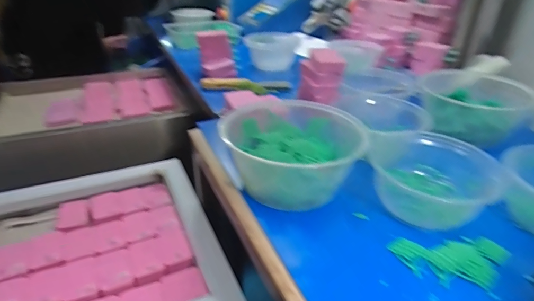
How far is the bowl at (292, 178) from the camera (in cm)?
42.0
